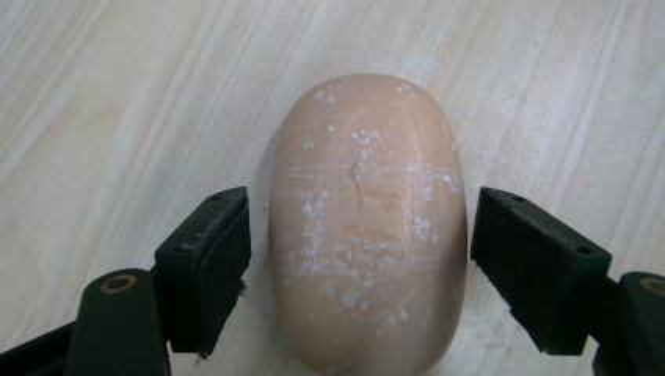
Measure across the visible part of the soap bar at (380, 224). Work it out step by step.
True size: about 4.9 cm
Edge pixels: (268, 224), (465, 224)
Size in pixels = 465 - 268 = 197 px
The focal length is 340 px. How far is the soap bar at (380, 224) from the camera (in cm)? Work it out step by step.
Depth = focal length * true size / size in pixels = 340 * 4.9 / 197 = 8.5 cm
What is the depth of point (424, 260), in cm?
7.8
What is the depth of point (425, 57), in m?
0.125
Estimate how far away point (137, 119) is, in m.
0.126
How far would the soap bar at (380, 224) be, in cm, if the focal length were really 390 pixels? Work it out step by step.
Depth = focal length * true size / size in pixels = 390 * 4.9 / 197 = 9.7 cm
